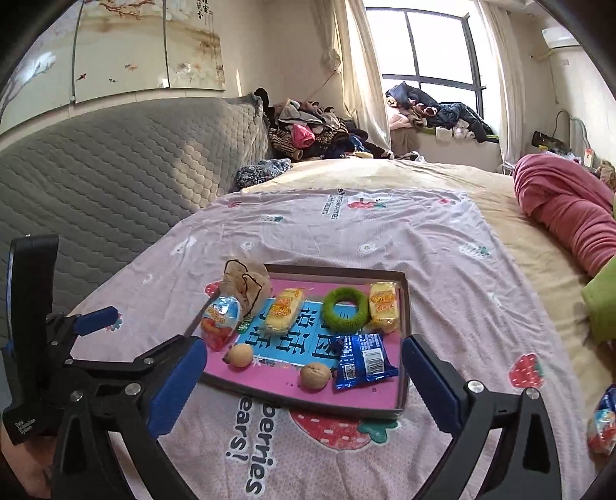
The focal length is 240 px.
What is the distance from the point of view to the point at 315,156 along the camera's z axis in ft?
5.392

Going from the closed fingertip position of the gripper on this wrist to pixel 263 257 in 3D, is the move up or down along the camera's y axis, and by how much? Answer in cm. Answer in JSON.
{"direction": "up", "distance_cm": 6.0}

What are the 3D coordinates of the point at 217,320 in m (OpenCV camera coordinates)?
(-0.121, 0.071, 0.303)

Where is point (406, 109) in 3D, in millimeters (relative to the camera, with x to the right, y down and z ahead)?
(1115, -1770, 1997)

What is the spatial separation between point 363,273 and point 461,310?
0.563 ft

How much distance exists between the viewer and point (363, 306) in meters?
0.322

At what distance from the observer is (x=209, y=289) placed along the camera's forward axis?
17.21 inches

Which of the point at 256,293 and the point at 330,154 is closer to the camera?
the point at 256,293

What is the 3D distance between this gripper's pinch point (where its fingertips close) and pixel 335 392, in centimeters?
15.7

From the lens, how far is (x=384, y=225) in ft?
1.717

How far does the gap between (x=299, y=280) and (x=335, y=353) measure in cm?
16.4

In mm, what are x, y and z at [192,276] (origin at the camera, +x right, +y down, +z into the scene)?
(-251, 16, 480)

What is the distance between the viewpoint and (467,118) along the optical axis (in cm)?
175.2

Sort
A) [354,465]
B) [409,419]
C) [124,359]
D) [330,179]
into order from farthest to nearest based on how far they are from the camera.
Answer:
[330,179] → [124,359] → [409,419] → [354,465]

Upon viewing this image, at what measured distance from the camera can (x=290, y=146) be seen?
1547 millimetres

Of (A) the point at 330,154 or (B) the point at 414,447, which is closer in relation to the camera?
(B) the point at 414,447

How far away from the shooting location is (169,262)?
54.1cm

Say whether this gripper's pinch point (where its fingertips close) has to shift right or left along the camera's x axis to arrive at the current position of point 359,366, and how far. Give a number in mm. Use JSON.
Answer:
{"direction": "right", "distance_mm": 58}

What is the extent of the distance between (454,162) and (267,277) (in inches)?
105.81

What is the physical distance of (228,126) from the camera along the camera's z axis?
1126mm

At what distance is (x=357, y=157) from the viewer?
65.46 inches

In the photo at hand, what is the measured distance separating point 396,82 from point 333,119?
5.118 ft

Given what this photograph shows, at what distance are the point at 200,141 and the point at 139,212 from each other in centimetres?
50.7

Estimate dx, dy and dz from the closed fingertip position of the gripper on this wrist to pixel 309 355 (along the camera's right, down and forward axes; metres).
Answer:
(0.004, 0.076, 0.162)

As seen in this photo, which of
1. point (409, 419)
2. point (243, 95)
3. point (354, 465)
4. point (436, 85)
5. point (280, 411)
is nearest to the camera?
point (354, 465)

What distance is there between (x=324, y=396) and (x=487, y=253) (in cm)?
43.2

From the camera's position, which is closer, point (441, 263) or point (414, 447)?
point (414, 447)
